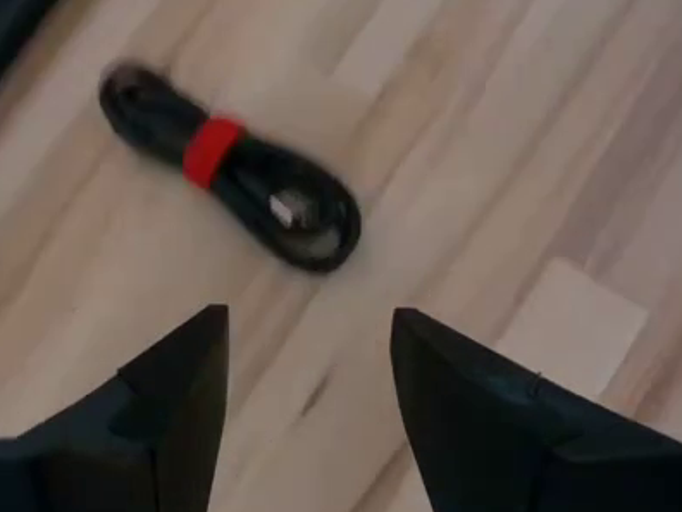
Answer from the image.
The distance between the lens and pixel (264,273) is 23.5 cm.
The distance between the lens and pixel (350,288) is 23.5 cm.
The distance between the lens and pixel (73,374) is 22.8 cm.
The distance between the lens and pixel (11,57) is 24.2 cm.
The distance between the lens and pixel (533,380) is 8.0 cm.
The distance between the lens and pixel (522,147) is 24.4 cm.
